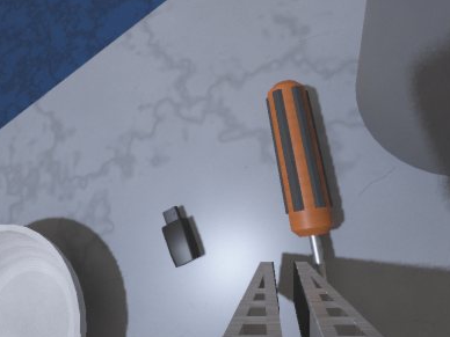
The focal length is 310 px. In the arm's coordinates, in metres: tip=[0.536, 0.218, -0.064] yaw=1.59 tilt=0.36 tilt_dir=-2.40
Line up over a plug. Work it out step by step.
Plug: at (179, 237)
Spot straight below the gripper: (288, 276)
Error right in the image ≈ -0.050 m
Error up in the image ≈ 0.016 m
Image right, in the arm's axes = (cos(yaw), sin(yaw)) = (cos(1.59), sin(1.59)) = (-0.019, 1.000)
Image up, in the arm's axes = (-sin(yaw), cos(yaw)) = (-1.000, -0.019)
Move = error right · image right + error up · image up = -0.050 · (-0.019, 1.000) + 0.016 · (-1.000, -0.019) = (-0.015, -0.050) m
Goal = tip + move = (0.536, 0.218) + (-0.015, -0.050) = (0.521, 0.168) m
Distance to move = √((-0.015)² + (-0.050)²) = 0.052 m
Lined up already (within 0.02 m)? 0.052 ≥ 0.02, so no
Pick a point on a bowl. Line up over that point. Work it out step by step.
Bowl: at (16, 302)
Spot straight below the gripper: (288, 276)
Error right in the image ≈ -0.144 m
Error up in the image ≈ -0.018 m
Image right, in the arm's axes = (cos(yaw), sin(yaw)) = (cos(1.59), sin(1.59)) = (-0.019, 1.000)
Image up, in the arm's axes = (-sin(yaw), cos(yaw)) = (-1.000, -0.019)
Move = error right · image right + error up · image up = -0.144 · (-0.019, 1.000) + (-0.018) · (-1.000, -0.019) = (0.021, -0.144) m
Goal = tip + move = (0.536, 0.218) + (0.021, -0.144) = (0.557, 0.074) m
Distance to move = √(0.021² + (-0.144)²) = 0.146 m
Lined up already (within 0.02 m)? 0.146 ≥ 0.02, so no
